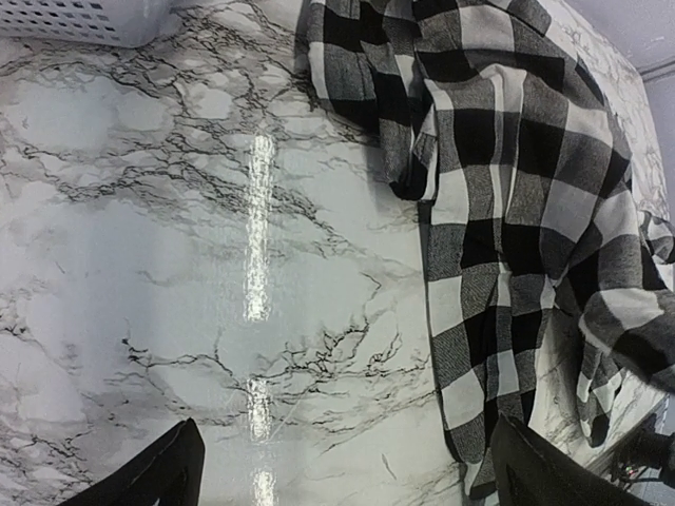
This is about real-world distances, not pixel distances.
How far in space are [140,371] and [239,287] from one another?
0.247 ft

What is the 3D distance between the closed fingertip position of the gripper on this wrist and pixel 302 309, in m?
0.12

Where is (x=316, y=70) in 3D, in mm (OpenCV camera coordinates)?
(-17, -116, 196)

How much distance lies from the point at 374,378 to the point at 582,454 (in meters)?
0.35

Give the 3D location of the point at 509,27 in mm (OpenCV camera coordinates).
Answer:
(117, -163, 195)

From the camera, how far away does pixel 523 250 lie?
25.2 cm

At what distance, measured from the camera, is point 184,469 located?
0.08 m

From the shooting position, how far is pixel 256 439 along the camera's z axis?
191 millimetres

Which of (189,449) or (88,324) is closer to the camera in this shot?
(189,449)

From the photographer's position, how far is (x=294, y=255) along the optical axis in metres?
0.21

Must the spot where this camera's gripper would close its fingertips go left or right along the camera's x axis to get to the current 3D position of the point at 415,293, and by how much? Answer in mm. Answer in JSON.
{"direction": "right", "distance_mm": 47}

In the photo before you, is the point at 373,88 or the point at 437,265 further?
the point at 437,265

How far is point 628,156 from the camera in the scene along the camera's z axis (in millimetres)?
200

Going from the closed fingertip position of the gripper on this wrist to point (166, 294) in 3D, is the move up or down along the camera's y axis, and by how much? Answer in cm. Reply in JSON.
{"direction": "up", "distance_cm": 3.4}

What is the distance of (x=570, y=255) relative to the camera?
22.5cm

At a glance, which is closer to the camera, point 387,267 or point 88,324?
point 88,324

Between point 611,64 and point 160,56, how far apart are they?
68.4 cm

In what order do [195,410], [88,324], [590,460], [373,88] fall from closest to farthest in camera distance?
[88,324] → [195,410] → [373,88] → [590,460]

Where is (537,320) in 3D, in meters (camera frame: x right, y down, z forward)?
(0.158, 0.050, 0.259)

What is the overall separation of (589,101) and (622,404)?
0.45 metres

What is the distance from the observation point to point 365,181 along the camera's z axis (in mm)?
228

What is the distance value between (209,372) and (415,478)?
0.570 feet

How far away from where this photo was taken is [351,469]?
214mm

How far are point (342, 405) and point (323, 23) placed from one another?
245mm

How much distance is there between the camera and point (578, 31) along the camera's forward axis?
15.78 inches

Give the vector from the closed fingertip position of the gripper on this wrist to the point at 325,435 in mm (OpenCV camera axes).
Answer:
(-13, 59, 115)

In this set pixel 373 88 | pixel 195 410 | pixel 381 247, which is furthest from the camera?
pixel 381 247
